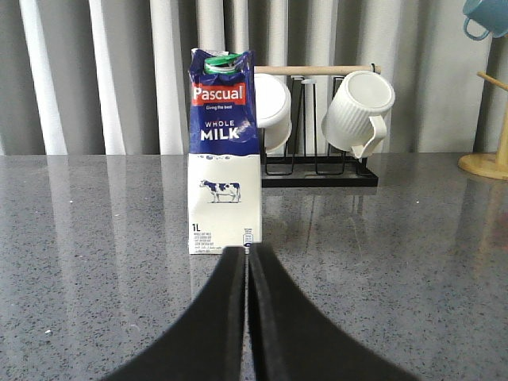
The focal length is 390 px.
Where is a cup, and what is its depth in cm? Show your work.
Pixel: (353, 126)
Edge pixels: (343, 150), (380, 75)
Span in pixels = √((380 - 343)² + (150 - 75)²) = 84 px
True span ≈ 11.8 cm
Distance from the camera = focal length · true span / span in pixels = 390 · 11.8 / 84 = 54.8 cm
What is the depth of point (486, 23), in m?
0.610
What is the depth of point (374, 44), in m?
0.731
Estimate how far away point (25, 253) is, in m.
0.401
